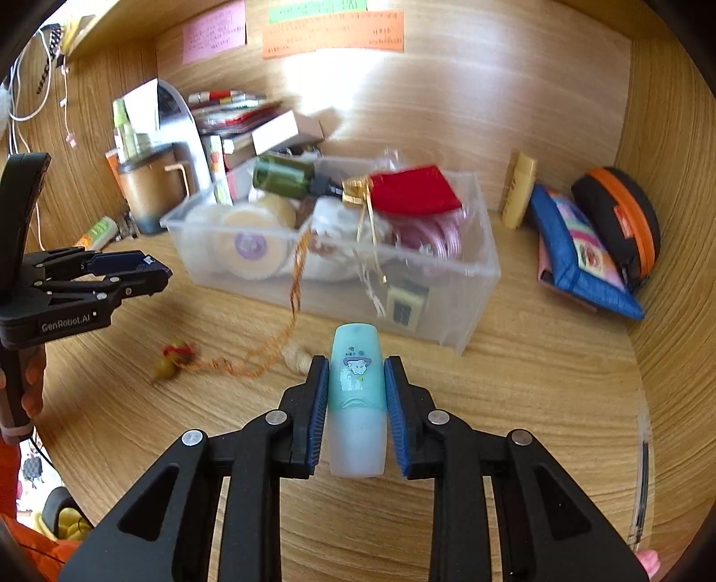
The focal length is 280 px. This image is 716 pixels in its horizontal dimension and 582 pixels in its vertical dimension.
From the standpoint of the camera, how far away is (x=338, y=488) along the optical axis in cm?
12.5

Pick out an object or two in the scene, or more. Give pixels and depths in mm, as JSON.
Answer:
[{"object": "pale turquoise highlighter pen", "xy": [356, 399], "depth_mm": 102}]

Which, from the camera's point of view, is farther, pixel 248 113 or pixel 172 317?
pixel 248 113

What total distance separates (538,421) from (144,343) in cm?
31.4

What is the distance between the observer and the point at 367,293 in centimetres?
17.9

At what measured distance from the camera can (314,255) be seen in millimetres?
166

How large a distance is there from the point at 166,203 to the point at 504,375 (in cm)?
42.5

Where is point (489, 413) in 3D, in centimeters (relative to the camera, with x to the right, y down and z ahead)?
(8.9, 7.5, 15.3)

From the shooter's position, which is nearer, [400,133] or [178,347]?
[178,347]

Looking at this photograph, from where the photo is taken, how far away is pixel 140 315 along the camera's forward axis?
0.688 feet

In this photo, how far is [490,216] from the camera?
13.45 inches

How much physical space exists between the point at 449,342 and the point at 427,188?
116 mm

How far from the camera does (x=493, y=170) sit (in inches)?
12.38

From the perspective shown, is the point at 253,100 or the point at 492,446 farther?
the point at 253,100

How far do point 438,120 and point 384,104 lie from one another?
0.074m

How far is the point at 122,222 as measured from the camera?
334 mm

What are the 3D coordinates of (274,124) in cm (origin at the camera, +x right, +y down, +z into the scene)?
(-10.1, -22.2, 29.4)

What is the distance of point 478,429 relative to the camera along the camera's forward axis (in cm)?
14.6
